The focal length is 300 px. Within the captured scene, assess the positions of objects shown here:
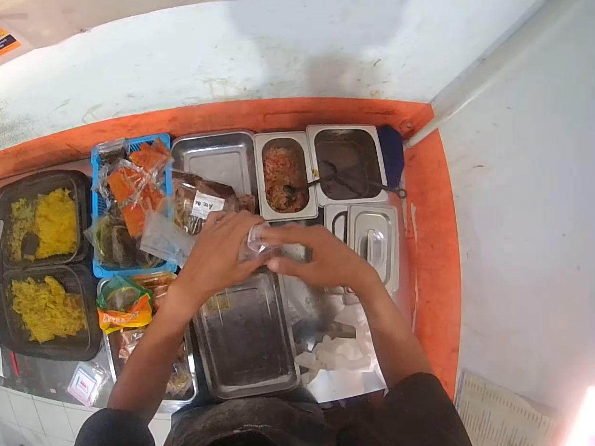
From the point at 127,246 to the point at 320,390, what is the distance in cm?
193.1

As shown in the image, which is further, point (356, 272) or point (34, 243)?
point (34, 243)

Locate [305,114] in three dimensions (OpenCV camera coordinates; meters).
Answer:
(0.021, -0.233, 0.608)

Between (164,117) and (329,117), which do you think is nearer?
(164,117)

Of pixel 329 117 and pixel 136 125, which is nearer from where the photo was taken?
pixel 136 125

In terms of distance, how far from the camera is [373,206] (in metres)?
0.577

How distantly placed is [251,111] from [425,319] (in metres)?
0.641

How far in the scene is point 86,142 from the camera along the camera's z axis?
20.69 inches

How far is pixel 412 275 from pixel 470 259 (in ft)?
0.804

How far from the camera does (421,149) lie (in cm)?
65.0

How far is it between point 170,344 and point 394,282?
430 millimetres

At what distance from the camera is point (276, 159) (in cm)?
61.3

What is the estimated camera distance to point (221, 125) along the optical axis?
24.35 inches

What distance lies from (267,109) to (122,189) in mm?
361

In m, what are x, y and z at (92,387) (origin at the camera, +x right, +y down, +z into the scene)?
(-0.494, 0.417, 0.515)

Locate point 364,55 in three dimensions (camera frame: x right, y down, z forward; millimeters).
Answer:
(114, -261, 405)

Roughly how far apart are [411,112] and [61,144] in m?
0.823

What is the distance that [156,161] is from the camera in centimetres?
56.2

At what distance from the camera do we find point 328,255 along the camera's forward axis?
37.3cm

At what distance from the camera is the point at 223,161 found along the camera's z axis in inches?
25.98

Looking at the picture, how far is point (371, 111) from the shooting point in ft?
1.989
